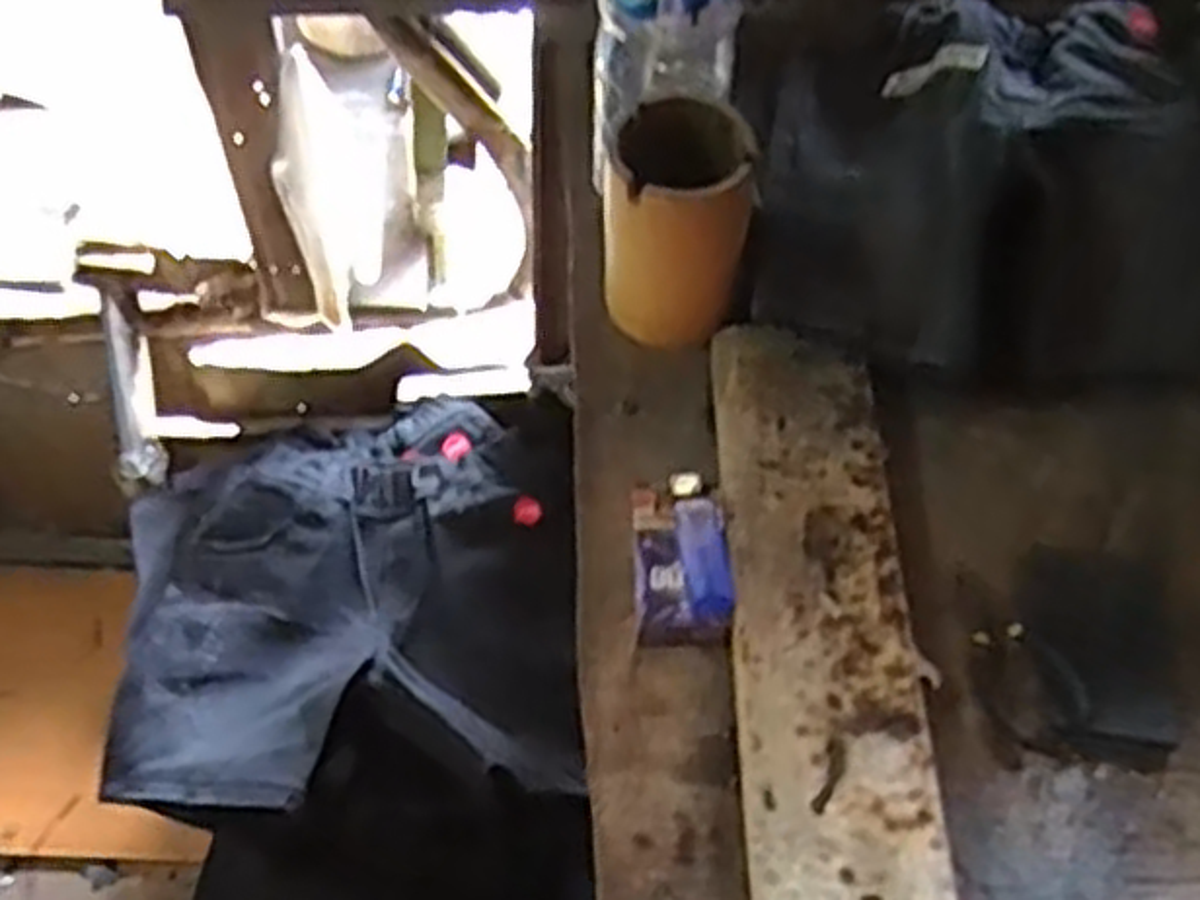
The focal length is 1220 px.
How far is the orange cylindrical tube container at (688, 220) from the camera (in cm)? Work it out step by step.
Endpoints: (681, 92), (668, 349)
True size ≈ 15.8 cm
Size in pixels = √((681 - 668)² + (349 - 92)²) = 257 px
Distance from the camera = focal length · true size / size in pixels = 1220 · 15.8 / 257 = 75.0 cm
